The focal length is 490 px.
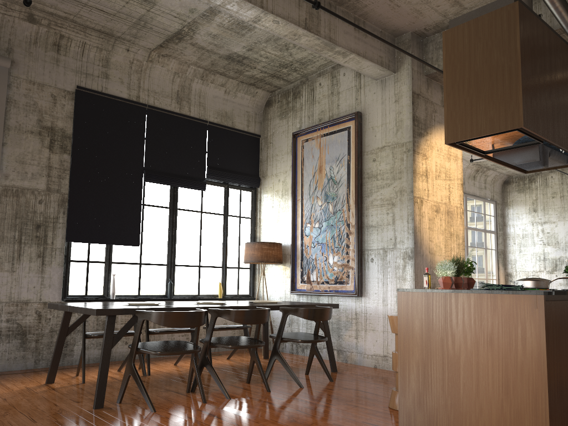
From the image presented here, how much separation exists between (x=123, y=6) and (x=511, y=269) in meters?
15.2

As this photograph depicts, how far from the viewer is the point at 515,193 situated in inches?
687

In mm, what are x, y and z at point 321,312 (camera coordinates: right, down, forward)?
(485, 1084, 6367)

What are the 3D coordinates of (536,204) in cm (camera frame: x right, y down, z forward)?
(867, -82, 1687)

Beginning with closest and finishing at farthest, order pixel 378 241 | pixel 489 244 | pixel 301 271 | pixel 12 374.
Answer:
1. pixel 12 374
2. pixel 378 241
3. pixel 301 271
4. pixel 489 244

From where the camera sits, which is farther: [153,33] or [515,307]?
[153,33]

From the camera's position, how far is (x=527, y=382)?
11.5ft

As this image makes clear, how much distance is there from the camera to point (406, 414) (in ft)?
13.9

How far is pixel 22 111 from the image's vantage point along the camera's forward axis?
289 inches

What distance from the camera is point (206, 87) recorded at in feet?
31.1

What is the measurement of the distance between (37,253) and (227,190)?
373 centimetres

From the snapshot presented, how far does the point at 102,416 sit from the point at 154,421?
56 cm

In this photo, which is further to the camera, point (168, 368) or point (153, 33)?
point (153, 33)

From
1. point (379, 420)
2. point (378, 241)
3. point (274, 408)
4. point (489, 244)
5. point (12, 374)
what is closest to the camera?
point (379, 420)

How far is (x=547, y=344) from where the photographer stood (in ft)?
11.4

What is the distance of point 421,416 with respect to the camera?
162 inches

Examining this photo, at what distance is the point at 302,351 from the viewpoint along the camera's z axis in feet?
29.4

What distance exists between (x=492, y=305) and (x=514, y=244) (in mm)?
15041

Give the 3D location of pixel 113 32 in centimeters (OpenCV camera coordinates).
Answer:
(-274, -316, 790)

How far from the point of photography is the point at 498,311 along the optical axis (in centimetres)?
372

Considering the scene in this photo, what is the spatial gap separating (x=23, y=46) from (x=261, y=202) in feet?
16.4

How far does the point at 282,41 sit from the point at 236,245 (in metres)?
3.96
